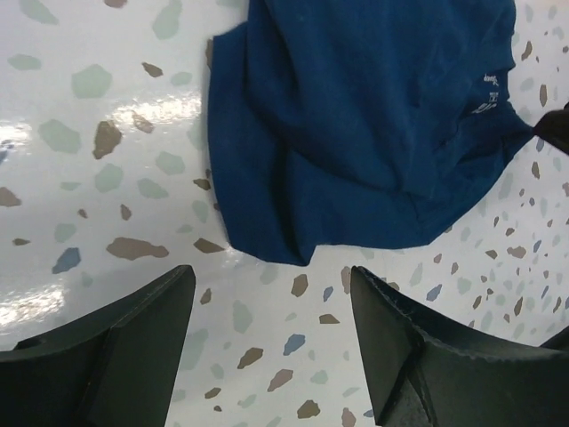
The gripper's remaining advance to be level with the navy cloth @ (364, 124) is 92 mm.
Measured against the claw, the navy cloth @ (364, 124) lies right.
